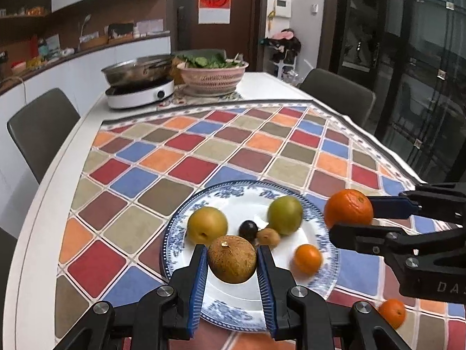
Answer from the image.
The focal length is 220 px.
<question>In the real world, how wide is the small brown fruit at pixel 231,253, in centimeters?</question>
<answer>2.5cm</answer>
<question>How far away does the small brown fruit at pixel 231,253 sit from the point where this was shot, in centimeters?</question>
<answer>10.6cm</answer>
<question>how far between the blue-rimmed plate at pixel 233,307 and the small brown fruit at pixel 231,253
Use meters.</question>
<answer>0.126m</answer>
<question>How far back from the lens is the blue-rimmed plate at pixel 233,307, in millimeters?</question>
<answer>199mm</answer>
